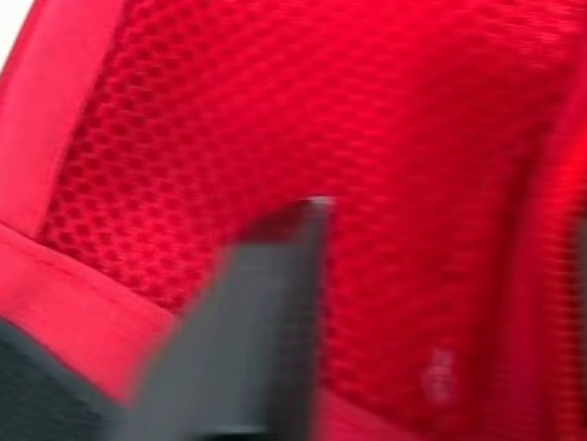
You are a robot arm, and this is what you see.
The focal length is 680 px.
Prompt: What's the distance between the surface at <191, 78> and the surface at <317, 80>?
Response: 24 millimeters.

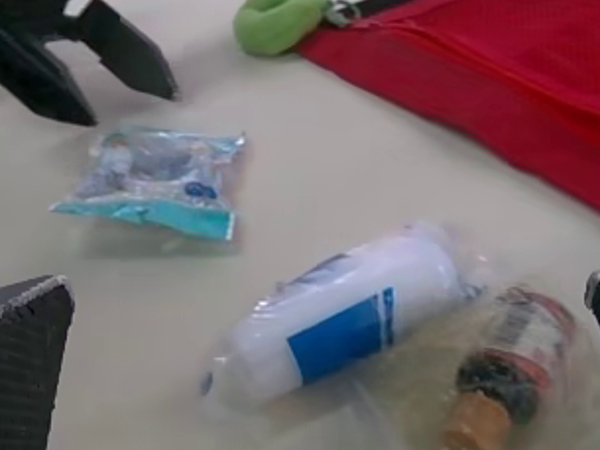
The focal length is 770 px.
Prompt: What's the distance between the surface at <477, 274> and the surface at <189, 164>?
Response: 149 millimeters.

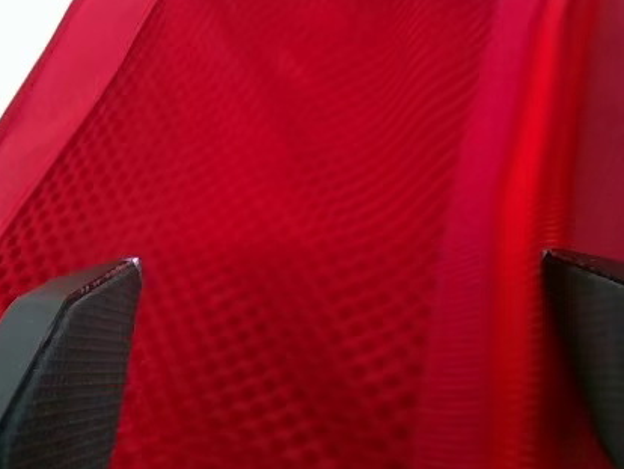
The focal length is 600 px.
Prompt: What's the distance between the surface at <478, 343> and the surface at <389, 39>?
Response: 78 millimeters.

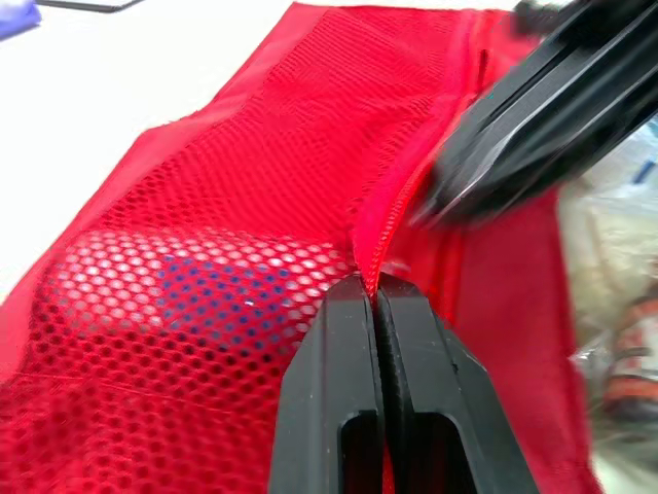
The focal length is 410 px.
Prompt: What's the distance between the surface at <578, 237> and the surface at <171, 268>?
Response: 130 millimeters.

